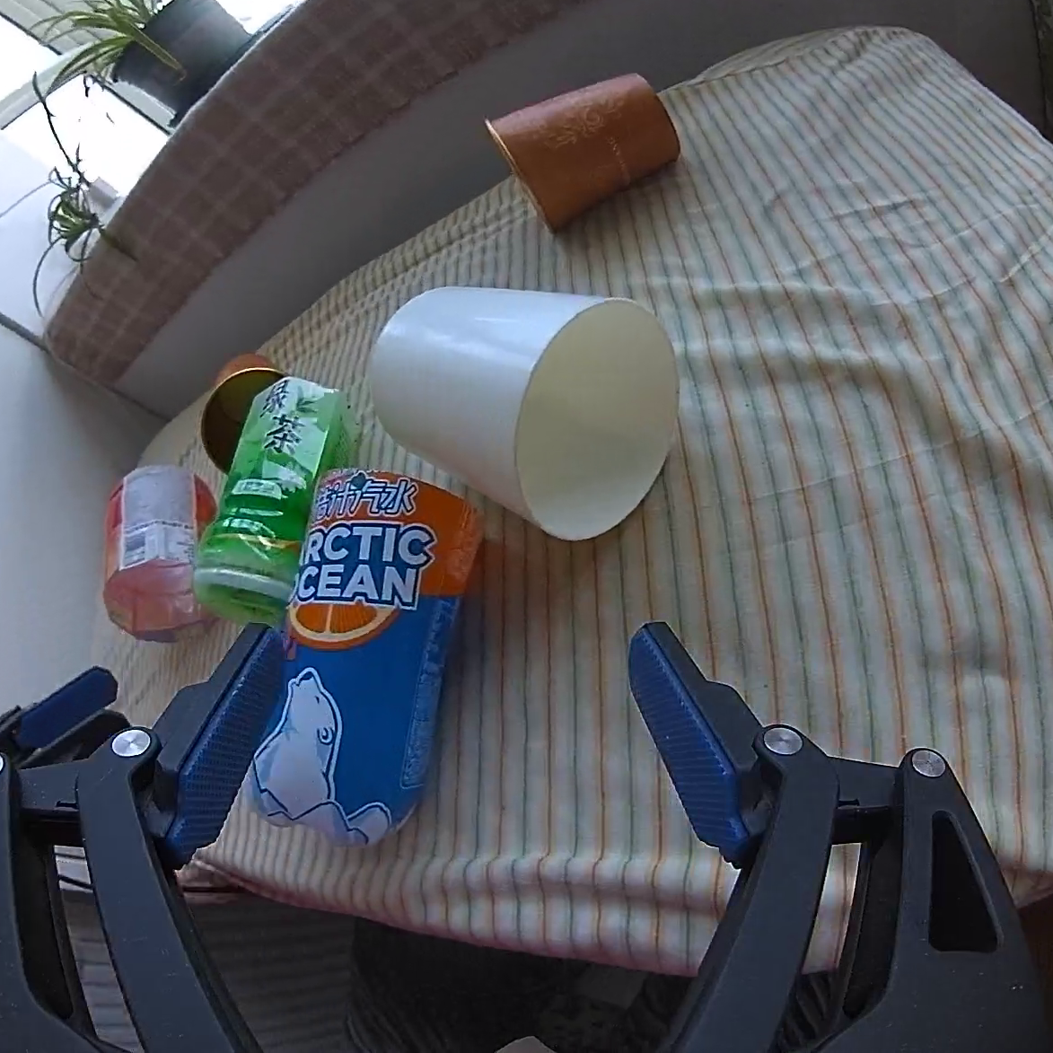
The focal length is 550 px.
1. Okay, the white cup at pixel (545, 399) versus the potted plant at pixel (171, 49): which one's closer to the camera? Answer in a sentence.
In this photo, of the white cup at pixel (545, 399) and the potted plant at pixel (171, 49), the one closer to the camera is the white cup.
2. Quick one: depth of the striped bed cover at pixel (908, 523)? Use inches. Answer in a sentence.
Relative to the camera, the striped bed cover at pixel (908, 523) sits at a depth of 5 inches.
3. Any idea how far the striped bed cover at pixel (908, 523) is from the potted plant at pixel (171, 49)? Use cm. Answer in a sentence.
The potted plant at pixel (171, 49) lies at a distance from the striped bed cover at pixel (908, 523) of about 66 centimetres.
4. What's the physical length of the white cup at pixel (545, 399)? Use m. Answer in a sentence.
The span of the white cup at pixel (545, 399) along its longest direction is 0.11 metres.
